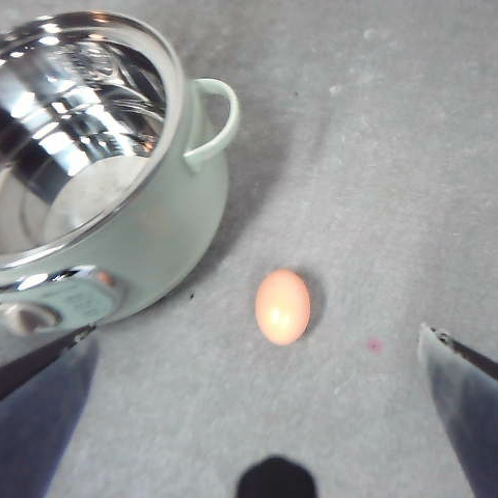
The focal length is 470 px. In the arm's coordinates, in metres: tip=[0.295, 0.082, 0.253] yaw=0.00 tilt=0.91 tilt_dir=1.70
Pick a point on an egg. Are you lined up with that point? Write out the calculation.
Egg: pixel (282, 305)
Spot straight below the gripper: (320, 448)
Error right in the picture ≈ -0.021 m
Error up in the picture ≈ 0.094 m
Picture right, in the arm's axes = (cos(yaw), sin(yaw)) = (cos(0.00), sin(0.00)) = (1.000, 0.000)
Picture up, in the arm's axes = (-sin(yaw), cos(yaw)) = (0.000, 1.000)
Move = error right × picture right + error up × picture up = -0.021 × (1.000, 0.000) + 0.094 × (0.000, 1.000) = (-0.021, 0.094) m
New position = tip + move = (0.295, 0.082) + (-0.021, 0.094) = (0.274, 0.176) m
Distance to move = √((-0.021)² + 0.094²) = 0.096 m
Lined up (within 0.02 m)? 0.096 ≥ 0.02, so no
